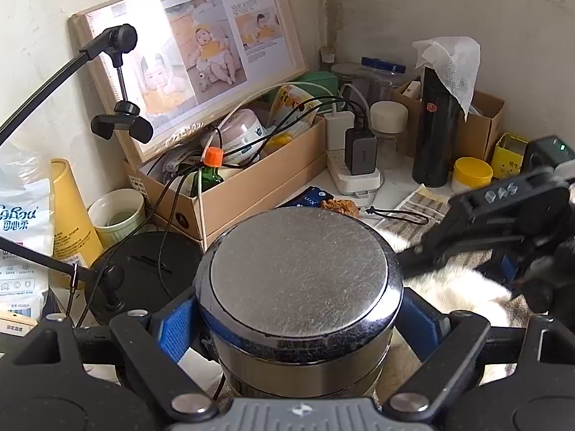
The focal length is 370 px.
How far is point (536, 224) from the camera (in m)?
0.192
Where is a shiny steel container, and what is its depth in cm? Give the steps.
Pixel: (299, 291)
Edges: (199, 302), (400, 302)
Apparent size = 400 - 199 = 201 px
Physical size ≈ 6.4 cm
Distance = focal length × physical size / apparent size = 370 × 6.4 / 201 = 11.8 cm
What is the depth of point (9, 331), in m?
0.257
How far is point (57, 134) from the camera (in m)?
0.421
